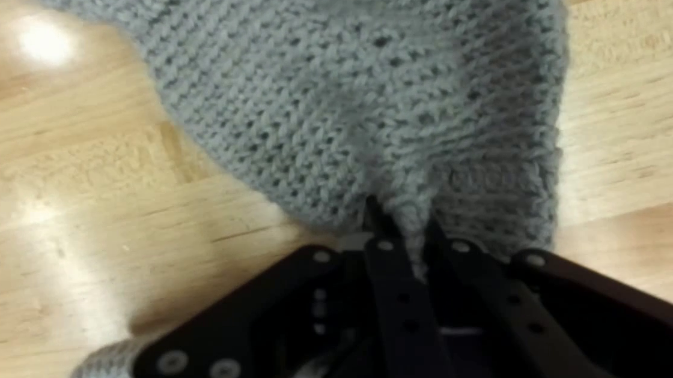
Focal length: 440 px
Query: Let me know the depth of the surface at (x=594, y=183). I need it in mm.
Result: approx. 170 mm
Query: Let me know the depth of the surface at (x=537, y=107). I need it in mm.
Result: approx. 142 mm
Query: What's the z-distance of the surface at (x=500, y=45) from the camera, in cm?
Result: approx. 14.3 cm
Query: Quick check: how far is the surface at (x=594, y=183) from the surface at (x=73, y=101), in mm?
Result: approx. 207 mm
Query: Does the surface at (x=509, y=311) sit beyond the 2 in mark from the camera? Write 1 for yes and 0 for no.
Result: 1
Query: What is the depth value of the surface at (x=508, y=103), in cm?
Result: approx. 14.6 cm
